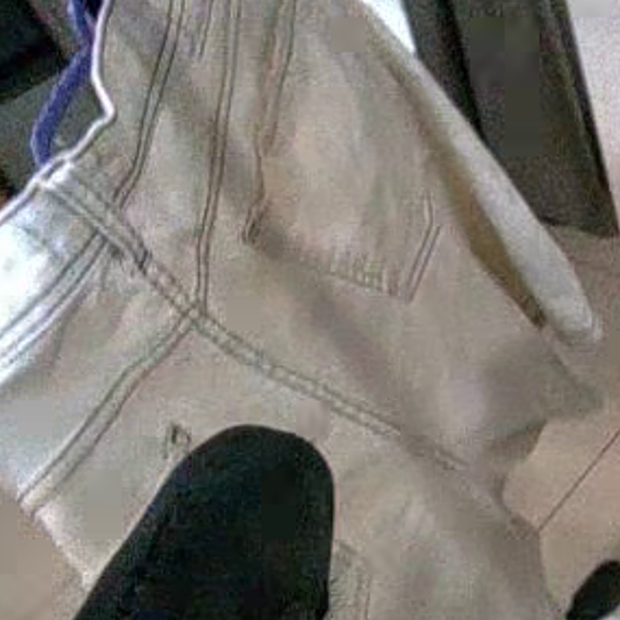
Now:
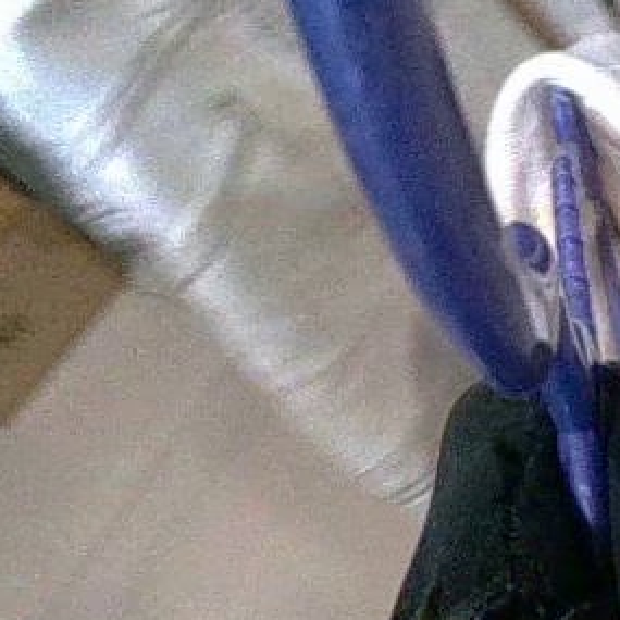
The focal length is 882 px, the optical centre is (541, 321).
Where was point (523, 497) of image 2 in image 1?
on the gripper
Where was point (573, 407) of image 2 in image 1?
on the gripper
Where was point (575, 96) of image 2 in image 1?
moved
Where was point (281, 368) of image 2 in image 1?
out of view
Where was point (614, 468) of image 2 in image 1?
on the gripper
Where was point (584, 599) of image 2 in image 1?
on the gripper
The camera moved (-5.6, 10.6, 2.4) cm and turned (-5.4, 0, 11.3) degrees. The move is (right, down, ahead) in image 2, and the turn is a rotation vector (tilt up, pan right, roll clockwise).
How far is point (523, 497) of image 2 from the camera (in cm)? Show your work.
In image 1: it moves with the camera, so can't triangulate
Estimated depth ~ 7.0 cm
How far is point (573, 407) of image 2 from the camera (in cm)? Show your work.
In image 1: it moves with the camera, so can't triangulate
Estimated depth ~ 7.8 cm
